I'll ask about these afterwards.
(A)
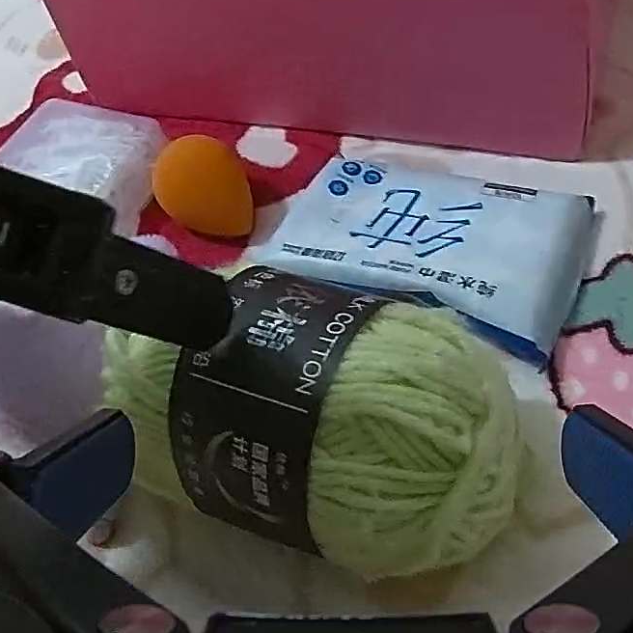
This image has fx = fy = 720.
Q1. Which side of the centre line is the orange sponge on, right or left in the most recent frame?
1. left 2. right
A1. 1

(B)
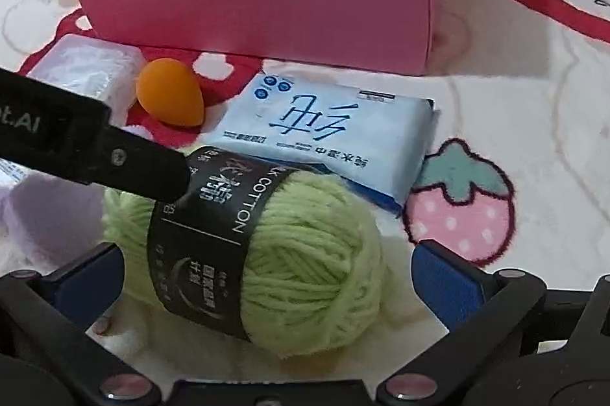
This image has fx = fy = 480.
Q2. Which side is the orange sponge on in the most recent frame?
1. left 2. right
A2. 1

